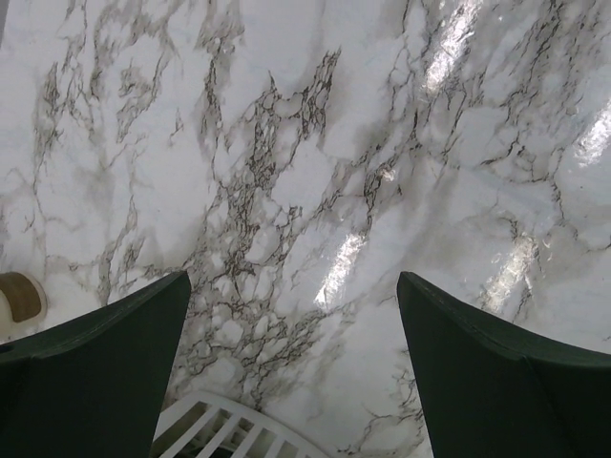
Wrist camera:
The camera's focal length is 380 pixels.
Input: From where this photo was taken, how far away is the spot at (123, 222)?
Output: 36.5 centimetres from the camera.
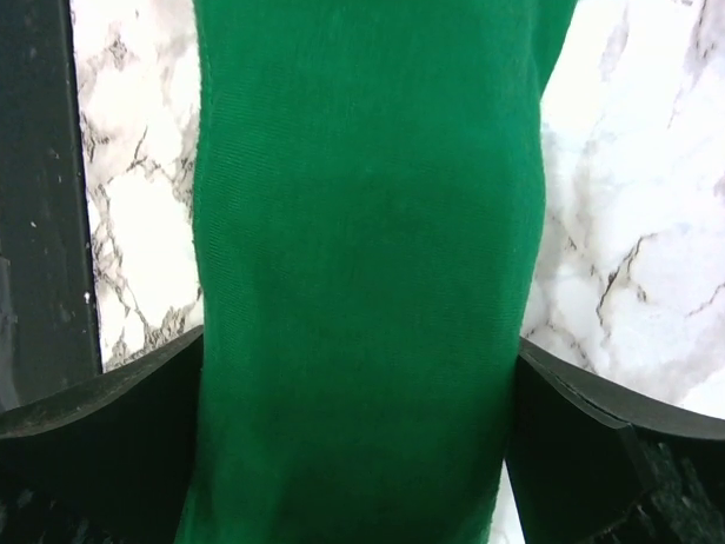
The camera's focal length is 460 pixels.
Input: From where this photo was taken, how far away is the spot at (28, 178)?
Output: 18.7 centimetres from the camera.
